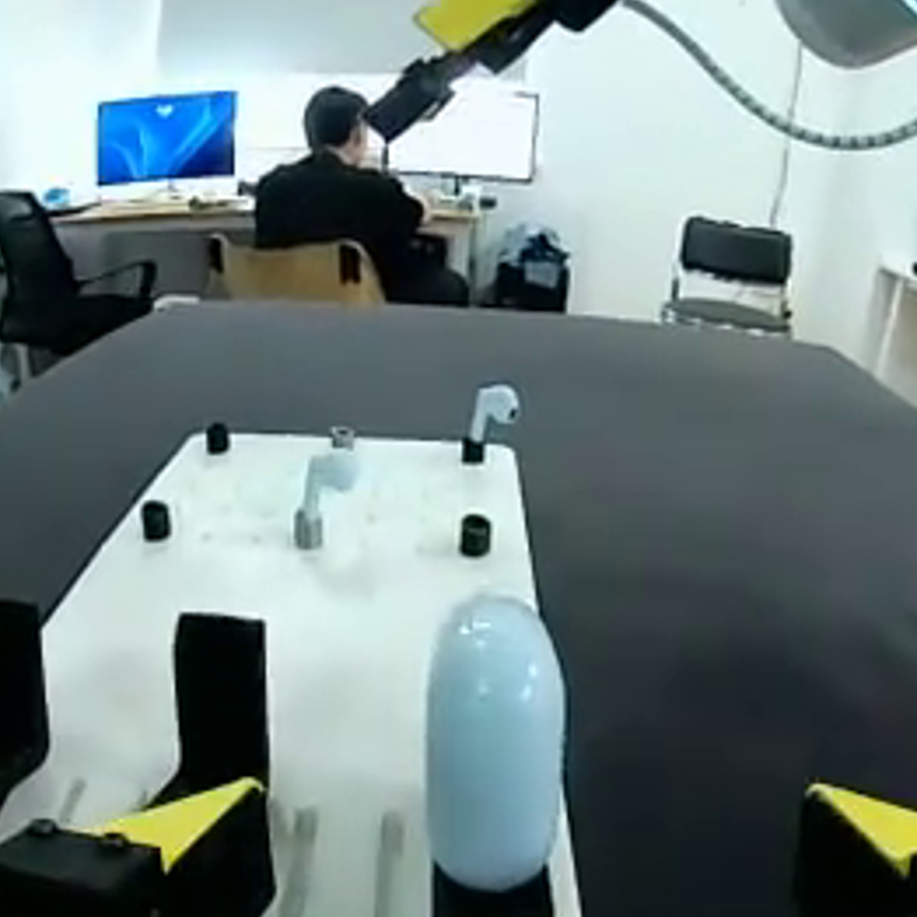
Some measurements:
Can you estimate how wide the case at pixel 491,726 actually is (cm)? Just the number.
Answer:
2.2
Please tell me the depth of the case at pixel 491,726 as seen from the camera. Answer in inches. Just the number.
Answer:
4.3
